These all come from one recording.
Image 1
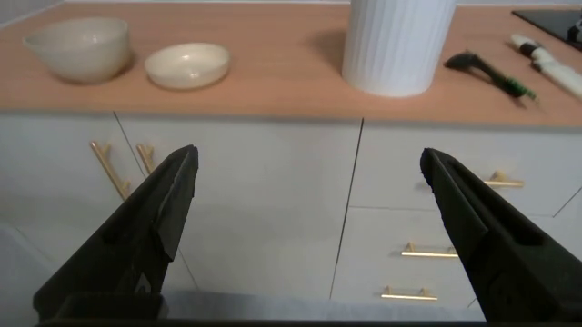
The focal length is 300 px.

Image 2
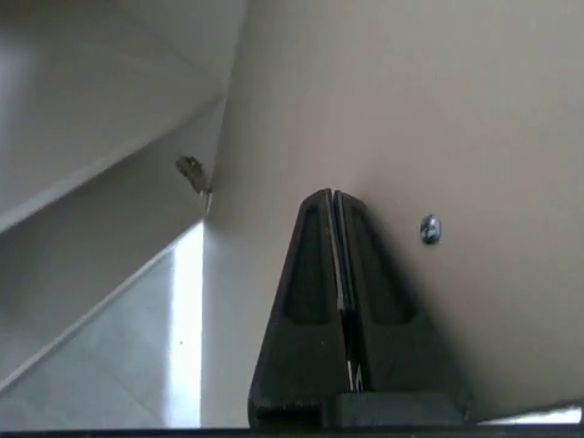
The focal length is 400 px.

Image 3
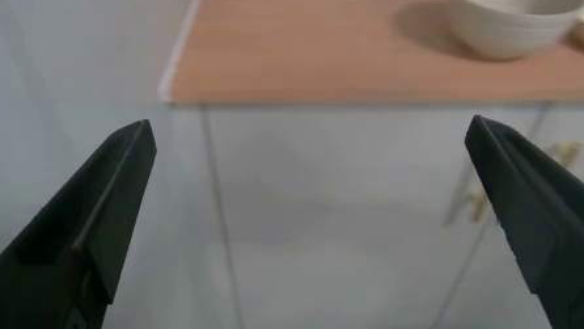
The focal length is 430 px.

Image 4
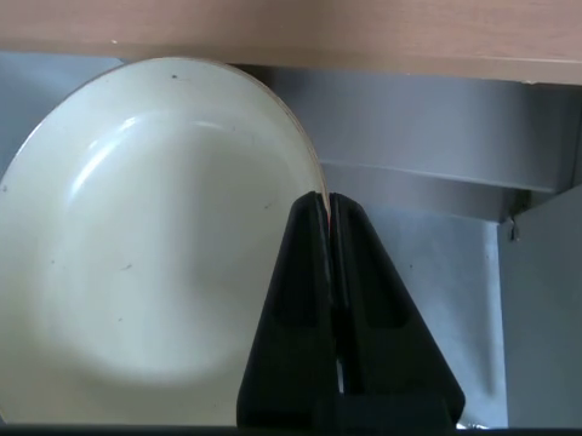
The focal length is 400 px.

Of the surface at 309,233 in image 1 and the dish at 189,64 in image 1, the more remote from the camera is the surface at 309,233 in image 1.
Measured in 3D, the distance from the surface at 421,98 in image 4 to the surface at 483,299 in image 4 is 51.5 centimeters.
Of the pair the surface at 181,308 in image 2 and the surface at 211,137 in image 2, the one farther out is the surface at 181,308 in image 2.
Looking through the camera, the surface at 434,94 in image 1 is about 43.2 centimeters away.
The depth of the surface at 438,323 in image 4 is 87.1 centimeters.
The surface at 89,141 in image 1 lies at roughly 50.8 centimeters from the camera.
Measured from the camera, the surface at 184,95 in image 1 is 42.6 centimeters away.
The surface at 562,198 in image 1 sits 53.0 centimeters from the camera.
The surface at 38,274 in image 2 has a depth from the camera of 58.7 centimeters.
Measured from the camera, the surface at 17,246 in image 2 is 59.5 centimeters away.
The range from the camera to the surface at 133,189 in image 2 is 70.4 centimeters.
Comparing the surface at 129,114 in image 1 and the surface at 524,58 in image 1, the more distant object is the surface at 524,58 in image 1.
